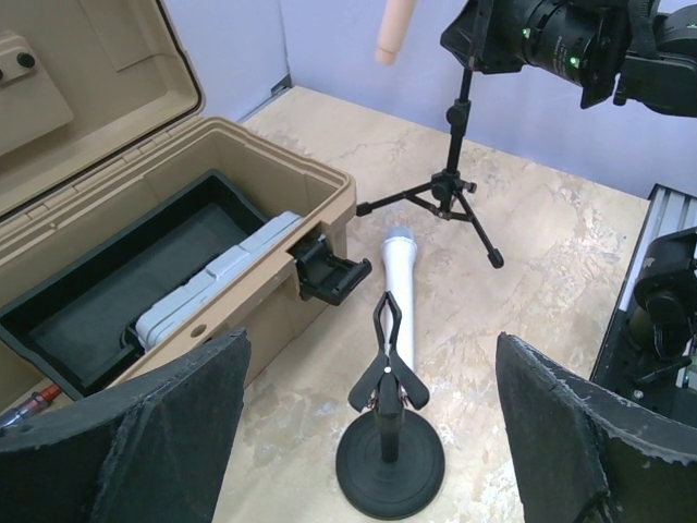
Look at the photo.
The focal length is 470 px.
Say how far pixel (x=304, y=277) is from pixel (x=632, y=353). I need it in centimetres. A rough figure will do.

38 centimetres

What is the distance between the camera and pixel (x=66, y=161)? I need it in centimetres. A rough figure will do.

52 centimetres

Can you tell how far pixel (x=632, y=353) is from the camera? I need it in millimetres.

503 millimetres

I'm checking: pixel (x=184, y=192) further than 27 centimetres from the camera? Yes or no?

yes

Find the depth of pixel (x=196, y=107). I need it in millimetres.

585 millimetres

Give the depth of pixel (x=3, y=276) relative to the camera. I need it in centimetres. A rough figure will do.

47 centimetres

